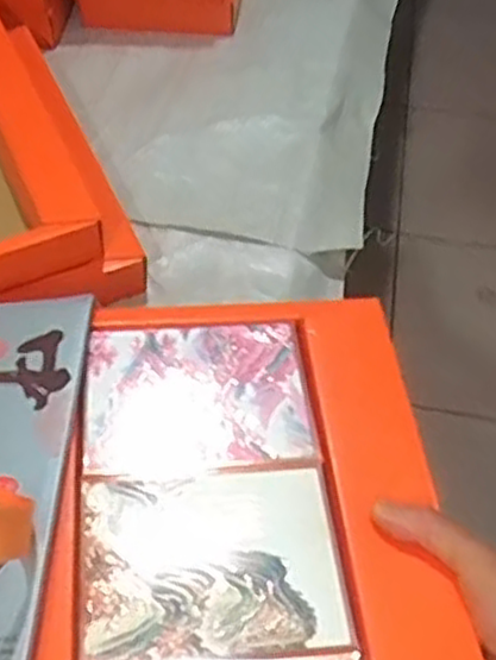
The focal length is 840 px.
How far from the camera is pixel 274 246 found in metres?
0.874

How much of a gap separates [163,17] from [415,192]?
89.5cm

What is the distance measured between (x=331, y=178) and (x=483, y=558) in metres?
0.620

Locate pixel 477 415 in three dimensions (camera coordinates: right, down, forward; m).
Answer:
(0.408, 0.150, 1.538)

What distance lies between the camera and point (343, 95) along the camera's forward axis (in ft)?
3.347

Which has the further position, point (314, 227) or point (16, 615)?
point (314, 227)

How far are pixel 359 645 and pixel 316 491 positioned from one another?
7.5 cm

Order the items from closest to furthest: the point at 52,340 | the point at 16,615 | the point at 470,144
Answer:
the point at 16,615, the point at 52,340, the point at 470,144

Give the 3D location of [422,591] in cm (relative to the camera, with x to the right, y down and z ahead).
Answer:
(8.3, 12.4, 42.1)

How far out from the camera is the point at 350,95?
1028mm

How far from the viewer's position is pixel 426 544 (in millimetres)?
424

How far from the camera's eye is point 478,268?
1706 millimetres

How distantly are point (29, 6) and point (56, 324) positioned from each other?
2.270 feet

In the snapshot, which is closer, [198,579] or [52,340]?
[198,579]

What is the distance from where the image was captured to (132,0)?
3.412 feet

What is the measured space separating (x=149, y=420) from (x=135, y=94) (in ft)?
2.110

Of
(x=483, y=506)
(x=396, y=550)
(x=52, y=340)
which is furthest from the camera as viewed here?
(x=483, y=506)

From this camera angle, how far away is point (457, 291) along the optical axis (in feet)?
5.583

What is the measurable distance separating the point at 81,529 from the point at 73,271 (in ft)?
1.354

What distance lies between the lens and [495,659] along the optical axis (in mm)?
405

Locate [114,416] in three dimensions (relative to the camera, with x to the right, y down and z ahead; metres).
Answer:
(-0.074, 0.048, 0.466)

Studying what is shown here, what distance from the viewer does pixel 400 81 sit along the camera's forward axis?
1969 mm

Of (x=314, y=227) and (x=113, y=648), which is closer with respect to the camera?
(x=113, y=648)
